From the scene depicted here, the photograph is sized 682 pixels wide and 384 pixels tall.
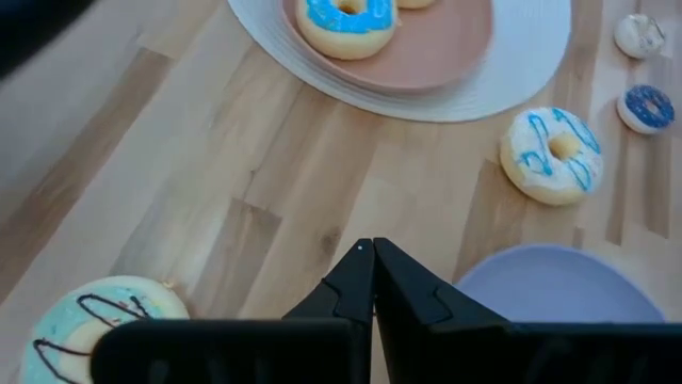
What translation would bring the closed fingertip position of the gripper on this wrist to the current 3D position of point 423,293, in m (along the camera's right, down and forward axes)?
(0.006, 0.001, -0.041)

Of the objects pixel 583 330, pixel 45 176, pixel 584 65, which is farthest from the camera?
pixel 584 65

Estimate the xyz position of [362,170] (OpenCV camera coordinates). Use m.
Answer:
(0.015, -0.020, 0.270)

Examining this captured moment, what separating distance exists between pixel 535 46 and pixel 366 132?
0.208 meters

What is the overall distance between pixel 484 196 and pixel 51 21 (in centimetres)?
36.9

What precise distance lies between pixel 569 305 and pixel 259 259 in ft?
0.747

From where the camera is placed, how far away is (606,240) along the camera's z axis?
0.936 feet

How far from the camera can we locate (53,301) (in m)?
0.208

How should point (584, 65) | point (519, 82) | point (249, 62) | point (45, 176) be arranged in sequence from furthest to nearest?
point (584, 65) > point (519, 82) > point (249, 62) > point (45, 176)

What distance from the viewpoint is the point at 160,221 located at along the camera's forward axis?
0.764 ft

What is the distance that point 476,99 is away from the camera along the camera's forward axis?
307 mm

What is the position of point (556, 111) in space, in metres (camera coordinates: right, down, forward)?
(0.176, -0.069, 0.283)

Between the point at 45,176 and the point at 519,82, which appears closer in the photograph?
the point at 45,176

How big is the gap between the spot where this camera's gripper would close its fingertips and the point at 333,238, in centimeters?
14.1

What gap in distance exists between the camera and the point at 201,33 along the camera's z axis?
0.286m

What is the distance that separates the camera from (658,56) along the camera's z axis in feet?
1.218

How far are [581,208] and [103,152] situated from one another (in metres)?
0.377

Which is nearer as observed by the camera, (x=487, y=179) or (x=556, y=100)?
(x=487, y=179)

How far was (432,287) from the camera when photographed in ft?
0.234

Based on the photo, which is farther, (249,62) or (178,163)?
(249,62)

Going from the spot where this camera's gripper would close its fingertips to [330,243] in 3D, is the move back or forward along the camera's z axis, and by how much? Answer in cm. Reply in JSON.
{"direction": "forward", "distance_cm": 13.8}

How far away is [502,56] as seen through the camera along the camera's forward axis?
330 mm

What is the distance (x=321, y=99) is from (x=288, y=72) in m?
0.037

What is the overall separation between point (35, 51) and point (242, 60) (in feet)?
0.494

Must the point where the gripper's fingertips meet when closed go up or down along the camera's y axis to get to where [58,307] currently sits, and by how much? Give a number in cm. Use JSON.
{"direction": "down", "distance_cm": 4.1}

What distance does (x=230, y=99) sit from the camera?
0.271 meters

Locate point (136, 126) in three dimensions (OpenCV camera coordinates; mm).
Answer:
(-152, -51, 252)
